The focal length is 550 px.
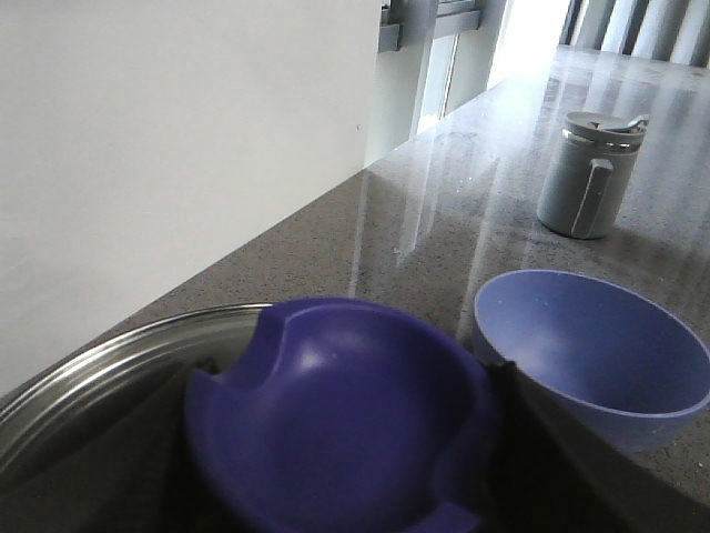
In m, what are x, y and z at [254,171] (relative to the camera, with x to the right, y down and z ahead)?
(-0.093, -0.067, 0.505)

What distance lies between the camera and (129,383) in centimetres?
24.5

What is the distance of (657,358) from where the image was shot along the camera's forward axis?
0.362 m

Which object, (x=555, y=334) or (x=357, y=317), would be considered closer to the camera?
(x=357, y=317)

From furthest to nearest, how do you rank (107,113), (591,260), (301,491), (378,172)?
(378,172)
(591,260)
(107,113)
(301,491)

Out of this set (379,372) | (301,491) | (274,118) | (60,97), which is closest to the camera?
(301,491)

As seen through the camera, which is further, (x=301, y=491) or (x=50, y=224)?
(x=50, y=224)

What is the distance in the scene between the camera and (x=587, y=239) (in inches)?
24.05

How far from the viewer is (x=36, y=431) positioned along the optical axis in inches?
8.68

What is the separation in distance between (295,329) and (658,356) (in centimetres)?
33.2

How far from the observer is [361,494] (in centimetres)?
8.9

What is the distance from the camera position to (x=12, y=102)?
28.4 centimetres

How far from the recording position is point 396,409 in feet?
0.342

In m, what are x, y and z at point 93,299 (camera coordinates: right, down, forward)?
(-0.179, 0.038, 0.377)

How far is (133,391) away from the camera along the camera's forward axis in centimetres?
24.6

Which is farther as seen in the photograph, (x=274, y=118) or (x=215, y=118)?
(x=274, y=118)

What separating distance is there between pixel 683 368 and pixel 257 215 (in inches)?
14.64

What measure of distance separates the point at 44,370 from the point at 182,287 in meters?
0.121

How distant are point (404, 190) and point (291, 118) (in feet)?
0.657

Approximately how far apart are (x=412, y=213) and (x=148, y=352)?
41.5cm

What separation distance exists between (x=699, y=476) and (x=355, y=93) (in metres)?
0.488

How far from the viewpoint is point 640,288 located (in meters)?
0.529

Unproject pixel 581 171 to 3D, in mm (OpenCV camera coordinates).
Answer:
(239, -77, 582)
